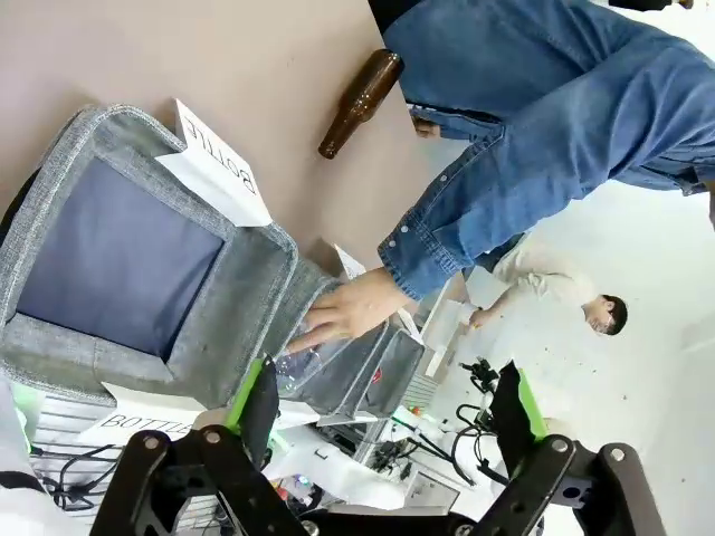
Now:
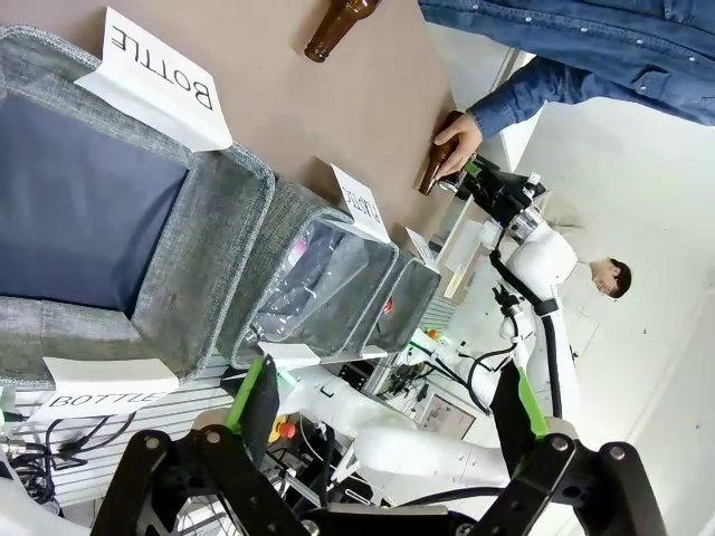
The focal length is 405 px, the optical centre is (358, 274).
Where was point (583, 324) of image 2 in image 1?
[562, 394]
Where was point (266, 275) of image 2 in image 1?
[283, 333]
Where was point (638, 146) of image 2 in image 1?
[609, 221]
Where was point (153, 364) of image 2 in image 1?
[189, 400]
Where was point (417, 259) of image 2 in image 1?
[403, 330]
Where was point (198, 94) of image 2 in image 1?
[244, 180]
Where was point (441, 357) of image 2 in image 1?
[425, 433]
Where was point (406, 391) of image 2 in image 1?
[389, 468]
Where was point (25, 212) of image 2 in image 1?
[92, 259]
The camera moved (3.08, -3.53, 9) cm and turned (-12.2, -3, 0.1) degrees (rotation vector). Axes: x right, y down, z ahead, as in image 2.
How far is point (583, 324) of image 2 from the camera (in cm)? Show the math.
In image 1: (562, 394)
Lens distortion: too large to triangulate
Estimated depth: about 303.6 cm
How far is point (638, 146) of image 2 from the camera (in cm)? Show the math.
In image 1: (609, 221)
Lens distortion: too large to triangulate
Estimated depth: about 255.9 cm
